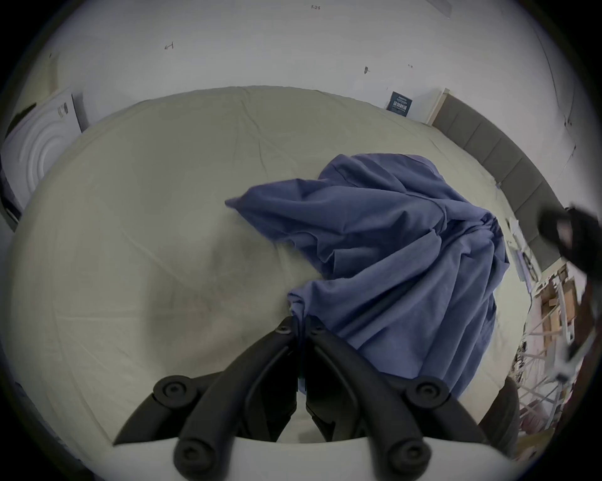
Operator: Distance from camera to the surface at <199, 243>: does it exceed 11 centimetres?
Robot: Yes.
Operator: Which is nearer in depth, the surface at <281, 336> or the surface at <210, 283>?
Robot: The surface at <281, 336>.
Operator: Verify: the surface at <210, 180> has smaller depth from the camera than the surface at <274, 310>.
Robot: No.
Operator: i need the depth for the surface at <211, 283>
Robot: Approximately 12.1 centimetres.
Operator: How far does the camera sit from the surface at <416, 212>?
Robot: Approximately 15.0 centimetres.
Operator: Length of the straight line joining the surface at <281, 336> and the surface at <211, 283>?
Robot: Approximately 7.1 centimetres.
